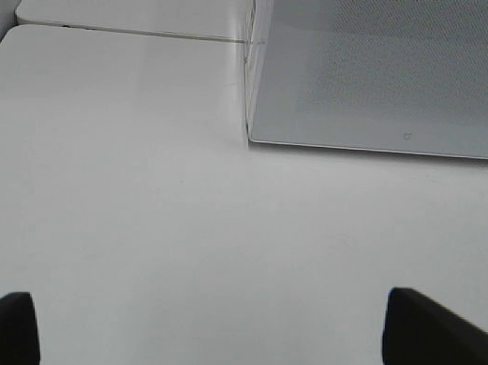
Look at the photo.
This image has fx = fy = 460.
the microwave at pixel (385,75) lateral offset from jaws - Right 171 mm.
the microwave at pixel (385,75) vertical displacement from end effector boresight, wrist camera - Up 30 mm.
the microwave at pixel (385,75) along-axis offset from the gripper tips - 361 mm.
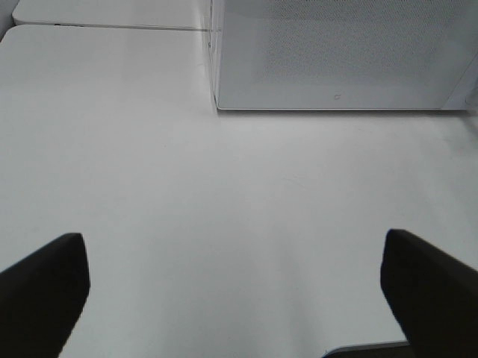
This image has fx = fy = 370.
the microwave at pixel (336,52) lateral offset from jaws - Right 131 mm.
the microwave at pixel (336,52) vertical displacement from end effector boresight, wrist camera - Up 37 mm.
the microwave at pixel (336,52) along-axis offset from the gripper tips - 386 mm.
